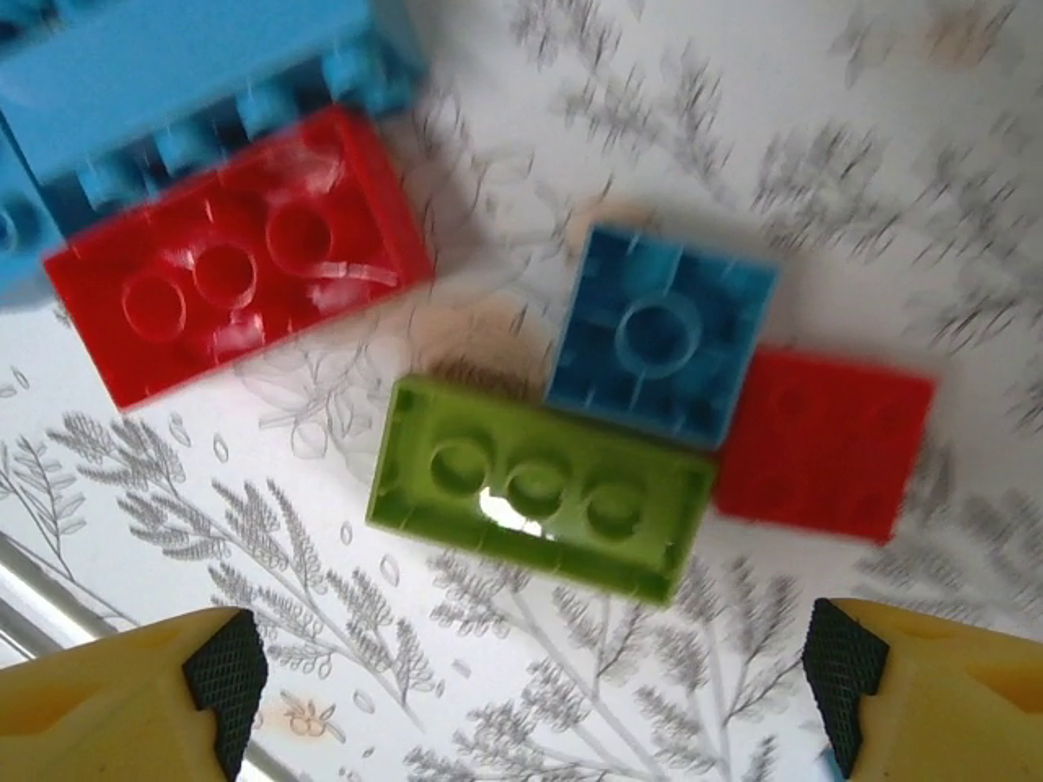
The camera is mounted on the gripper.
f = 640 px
Q1. For someone opposite the camera, to bring the blue brick at (664, 316) closer to the lime green lego at (491, 476), should I say move it to your right or left?
a) right
b) left
A1. a)

Q2. If this photo were flipped top to bottom, would the blue brick at (664, 316) appear to the right or left of the lime green lego at (491, 476)?
a) right
b) left
A2. a)

